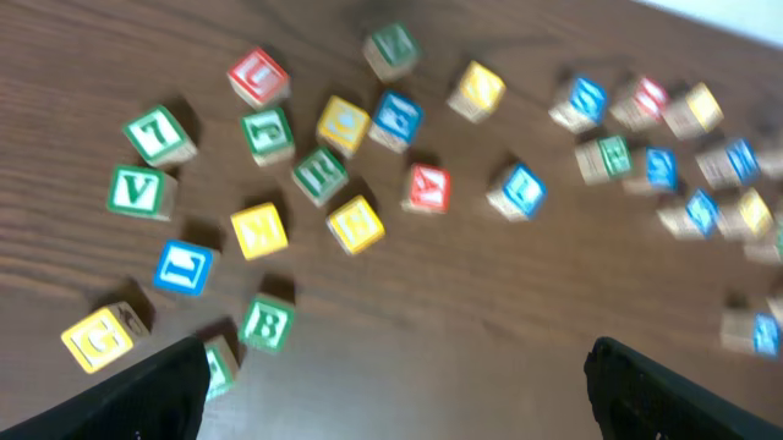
<question>From the camera's view, which side of the yellow-topped cube near (344, 122) should you push, left or right, to slide it away from the green-lettered cube near (142, 190)?</question>
<answer>Left</answer>
<question>In a mirror-image copy of the picture, is the yellow-topped cube near (344, 122) farther right than the green-lettered cube near (142, 190)?</question>
<answer>No</answer>
<question>Looking from the camera, on which side of the yellow cube near (257, 224) would you find the yellow-faced block near (102, 337), right or left?</question>
<answer>Left</answer>
<question>To get the yellow-faced block near (102, 337) out of the picture by the longest sideways route, do I slide it left or right?</question>
<answer>Right</answer>
<question>To slide the yellow cube near (257, 224) toward the centre of the photo, which side of it should I push, left or right?</question>
<answer>Left</answer>
